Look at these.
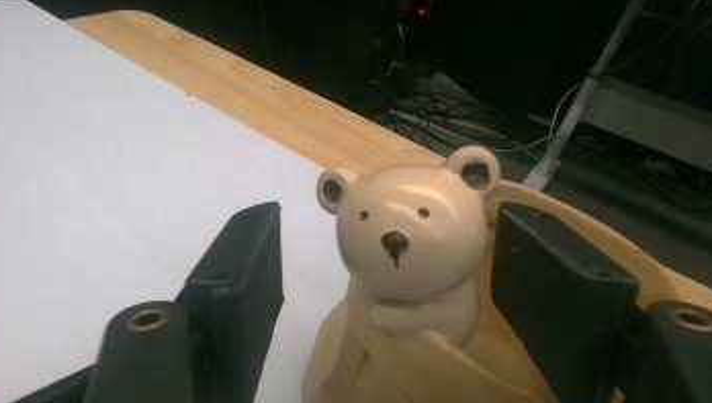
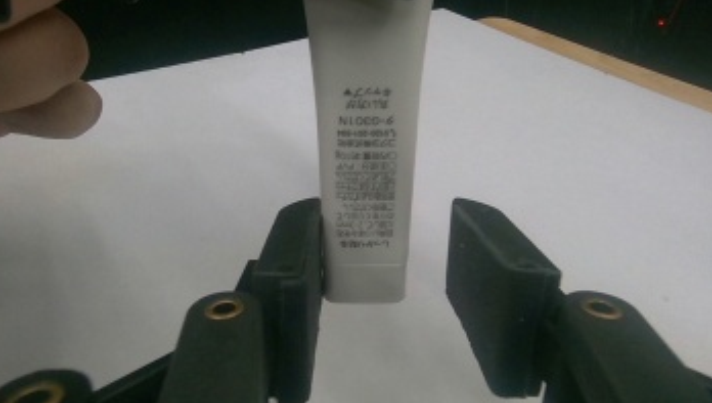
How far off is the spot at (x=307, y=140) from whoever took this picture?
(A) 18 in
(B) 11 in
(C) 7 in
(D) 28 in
(B) 11 in

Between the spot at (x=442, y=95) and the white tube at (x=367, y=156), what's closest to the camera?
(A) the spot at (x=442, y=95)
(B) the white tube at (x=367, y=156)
(B) the white tube at (x=367, y=156)

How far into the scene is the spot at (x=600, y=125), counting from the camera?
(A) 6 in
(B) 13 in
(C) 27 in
(B) 13 in

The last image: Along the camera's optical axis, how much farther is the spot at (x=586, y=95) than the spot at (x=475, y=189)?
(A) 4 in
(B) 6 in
(A) 4 in

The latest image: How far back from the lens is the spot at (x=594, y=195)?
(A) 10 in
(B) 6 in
(A) 10 in

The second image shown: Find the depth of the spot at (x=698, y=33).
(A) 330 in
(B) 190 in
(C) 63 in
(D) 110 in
(C) 63 in

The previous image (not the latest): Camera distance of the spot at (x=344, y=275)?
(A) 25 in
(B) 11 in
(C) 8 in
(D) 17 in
(C) 8 in

